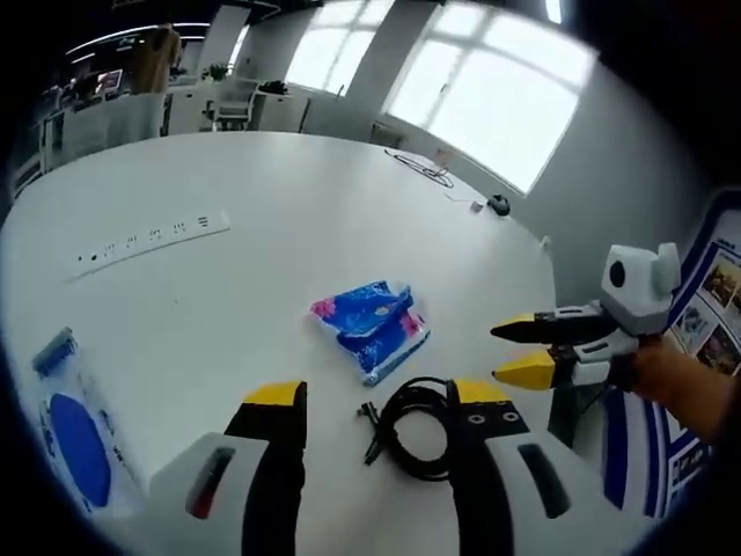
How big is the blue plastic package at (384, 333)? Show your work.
Physical size ≈ 10.8 cm
Edges: (353, 290), (404, 360)
Size in the image = sqrt((404 - 353)^2 + (360 - 290)^2) = 87 px
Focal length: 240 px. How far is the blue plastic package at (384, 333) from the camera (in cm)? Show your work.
Distance from the camera = focal length * physical size / size in the image = 240 * 10.8 / 87 = 29.8 cm
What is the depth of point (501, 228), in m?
1.03
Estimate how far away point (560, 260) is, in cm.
165.1
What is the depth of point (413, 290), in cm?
39.4
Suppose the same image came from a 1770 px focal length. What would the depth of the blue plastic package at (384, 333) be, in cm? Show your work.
Distance from the camera = focal length * physical size / size in the image = 1770 * 10.8 / 87 = 219.7 cm
